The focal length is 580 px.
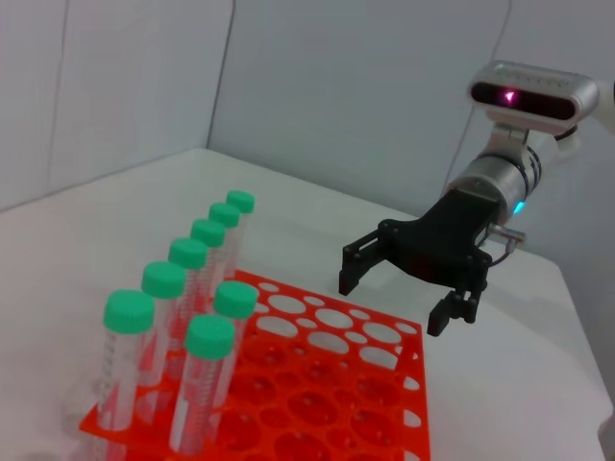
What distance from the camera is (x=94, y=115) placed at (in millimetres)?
653

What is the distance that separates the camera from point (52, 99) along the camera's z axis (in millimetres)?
576

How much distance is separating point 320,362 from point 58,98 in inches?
15.40

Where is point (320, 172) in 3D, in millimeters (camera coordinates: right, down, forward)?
(32, -99, 947)

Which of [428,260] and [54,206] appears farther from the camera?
[54,206]

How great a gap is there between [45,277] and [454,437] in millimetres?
340

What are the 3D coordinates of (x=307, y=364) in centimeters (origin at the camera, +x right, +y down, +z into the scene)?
(0.4, 8.3, 37.1)

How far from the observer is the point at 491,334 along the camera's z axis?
1.966 feet

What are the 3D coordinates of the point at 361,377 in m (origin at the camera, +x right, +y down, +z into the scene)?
(0.039, 0.092, 0.372)

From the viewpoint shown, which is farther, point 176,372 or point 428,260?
point 428,260

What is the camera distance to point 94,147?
674 mm

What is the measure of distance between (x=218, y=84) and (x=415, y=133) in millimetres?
322

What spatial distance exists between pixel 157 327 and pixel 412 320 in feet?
1.14

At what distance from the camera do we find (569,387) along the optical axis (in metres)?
0.54

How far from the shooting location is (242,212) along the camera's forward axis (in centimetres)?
41.7

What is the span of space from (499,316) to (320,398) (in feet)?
1.21

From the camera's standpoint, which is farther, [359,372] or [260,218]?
[260,218]

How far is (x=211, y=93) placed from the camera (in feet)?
3.05

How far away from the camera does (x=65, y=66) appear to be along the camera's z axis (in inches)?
22.76

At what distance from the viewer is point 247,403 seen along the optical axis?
0.32m

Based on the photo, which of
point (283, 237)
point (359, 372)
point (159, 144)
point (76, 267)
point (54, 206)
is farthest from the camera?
point (159, 144)

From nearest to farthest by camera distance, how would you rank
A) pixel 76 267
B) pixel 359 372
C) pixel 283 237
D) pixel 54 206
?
pixel 359 372 → pixel 76 267 → pixel 54 206 → pixel 283 237

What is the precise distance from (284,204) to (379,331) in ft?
1.04
